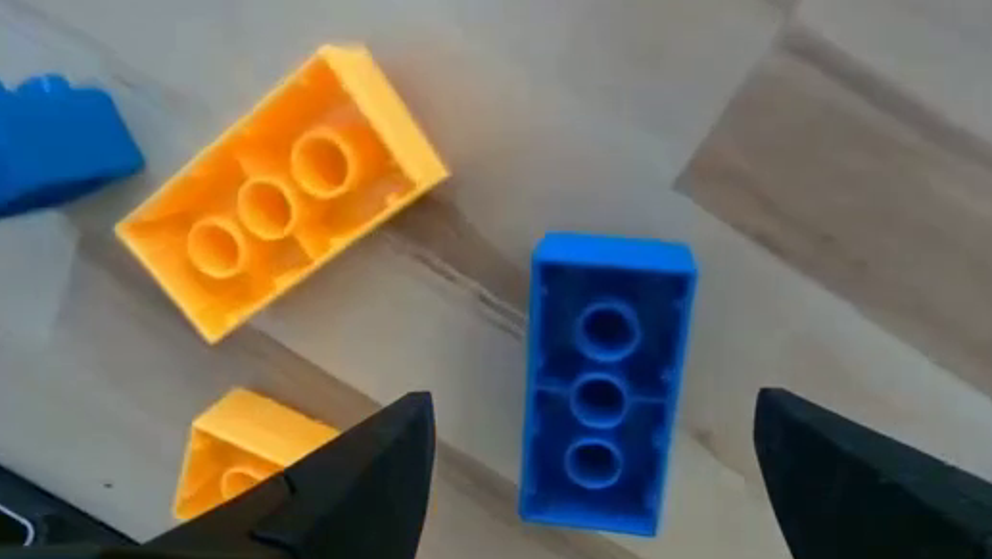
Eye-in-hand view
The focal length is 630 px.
Question: What two moves in the plane perpendicular to the gripper's axis would put the TCP in line with the orange-yellow brick at pixel (281, 189)?
Answer: 6.4cm to the left and 3.4cm up

Question: Can you tell how far the orange-yellow brick at pixel (281, 189) is from the camera?
Answer: 12.9cm

Question: What lateral correction lines the TCP up with the blue brick at pixel (609, 385)?
Answer: 0.4cm to the right

